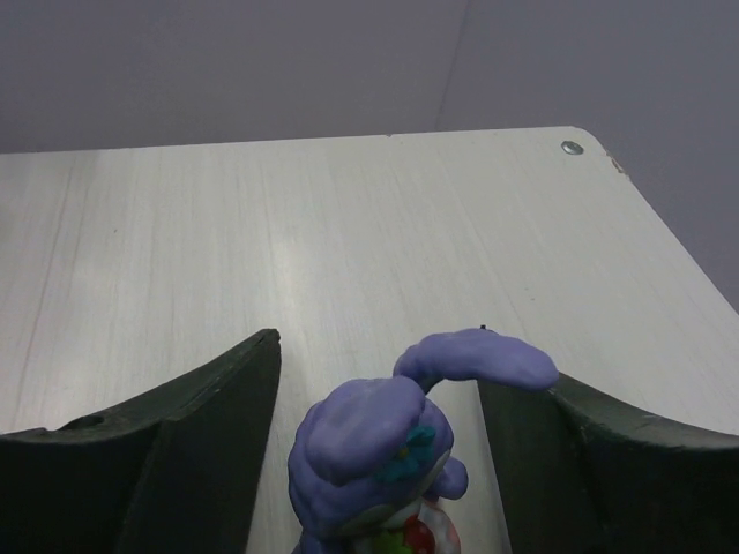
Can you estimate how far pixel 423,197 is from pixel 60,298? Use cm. 15
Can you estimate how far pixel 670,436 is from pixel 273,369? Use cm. 11
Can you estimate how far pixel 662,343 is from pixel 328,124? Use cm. 63
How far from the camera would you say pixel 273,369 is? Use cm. 14
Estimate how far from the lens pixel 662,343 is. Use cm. 17
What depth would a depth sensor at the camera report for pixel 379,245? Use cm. 19
